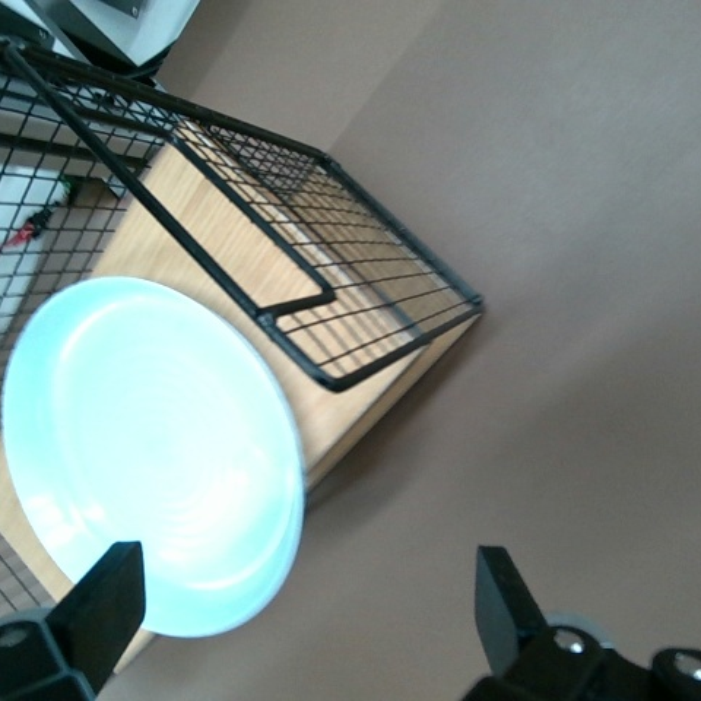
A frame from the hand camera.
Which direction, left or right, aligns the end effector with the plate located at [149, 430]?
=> left
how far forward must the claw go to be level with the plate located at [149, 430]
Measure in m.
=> 0.13
